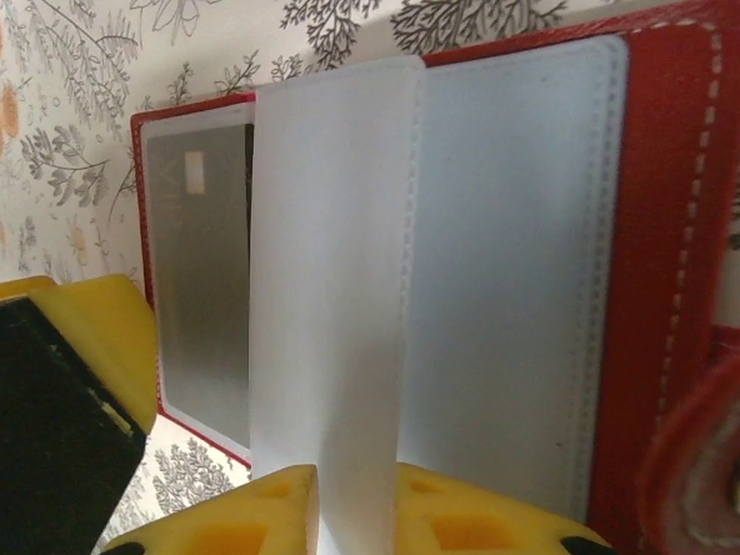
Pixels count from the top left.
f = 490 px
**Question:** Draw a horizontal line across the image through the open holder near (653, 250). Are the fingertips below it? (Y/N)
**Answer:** Y

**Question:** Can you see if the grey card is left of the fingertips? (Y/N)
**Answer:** Y

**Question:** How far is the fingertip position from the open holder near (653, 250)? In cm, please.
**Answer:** 6.5

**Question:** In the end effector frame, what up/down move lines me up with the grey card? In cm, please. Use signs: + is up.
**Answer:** +1.4

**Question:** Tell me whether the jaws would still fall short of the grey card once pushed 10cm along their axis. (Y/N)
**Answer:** N

